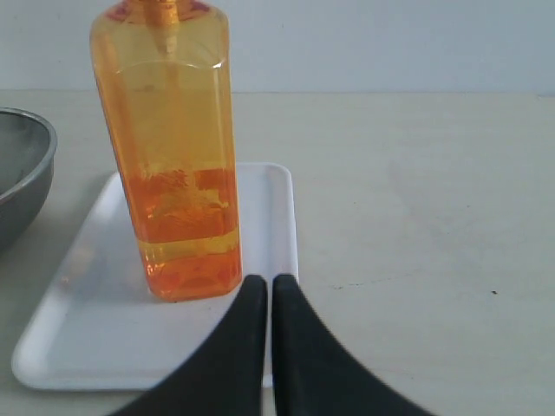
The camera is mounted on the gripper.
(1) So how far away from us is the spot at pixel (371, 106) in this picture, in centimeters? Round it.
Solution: 63
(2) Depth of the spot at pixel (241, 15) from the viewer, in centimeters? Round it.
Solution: 60
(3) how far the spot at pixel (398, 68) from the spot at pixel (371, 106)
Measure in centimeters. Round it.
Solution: 7
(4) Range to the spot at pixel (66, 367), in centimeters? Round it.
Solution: 29
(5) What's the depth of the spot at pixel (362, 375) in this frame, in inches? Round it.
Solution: 3
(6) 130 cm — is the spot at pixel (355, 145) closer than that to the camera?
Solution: yes
